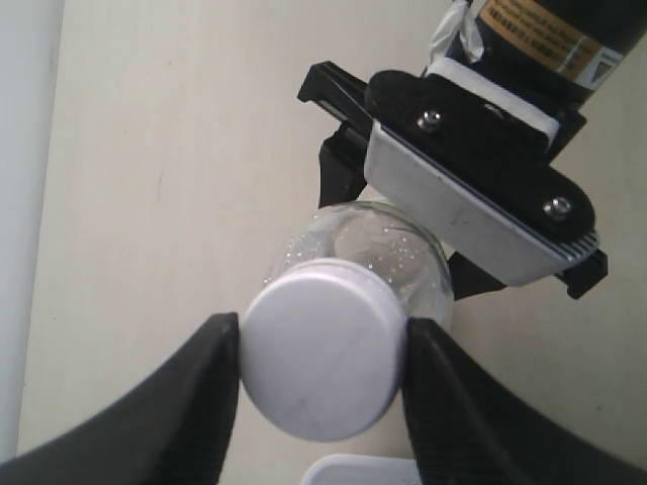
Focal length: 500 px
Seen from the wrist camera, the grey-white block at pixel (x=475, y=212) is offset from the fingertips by 4.6 cm right.
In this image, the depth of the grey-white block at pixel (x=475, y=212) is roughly 15.3 cm.
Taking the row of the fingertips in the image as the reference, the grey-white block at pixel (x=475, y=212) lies above it.
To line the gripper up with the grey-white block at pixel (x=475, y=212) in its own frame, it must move 2.0 cm up.
